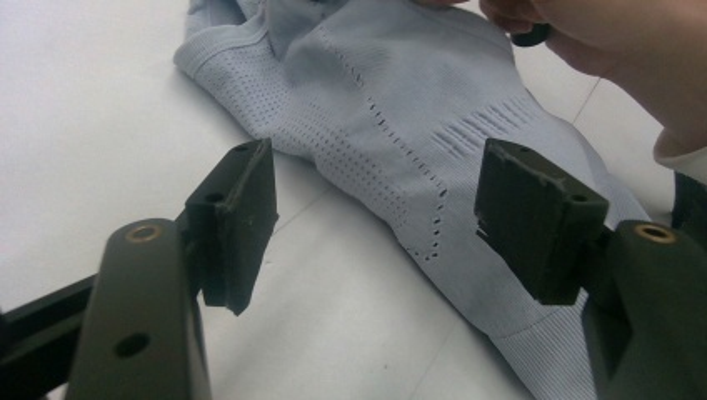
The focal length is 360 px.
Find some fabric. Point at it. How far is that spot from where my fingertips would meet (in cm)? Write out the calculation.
Where the fingertips would meet: pixel (369, 184), depth ≈ 10.8 cm
Fabric: pixel (376, 85), depth ≈ 17.4 cm
Ahead = object depth - fingertip depth = 17.4 - 10.8 = 6.6 cm
Right of the fingertips ≈ 0.6 cm
Down from the fingertips ≈ -5.0 cm
Distance = sqrt(ahead^2 + right^2 + down^2) = sqrt(6.6^2 + 0.6^2 + (-5.0)^2) = 8.3 cm
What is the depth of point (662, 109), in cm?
19.3
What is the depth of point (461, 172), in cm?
16.3
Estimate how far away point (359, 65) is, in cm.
17.7
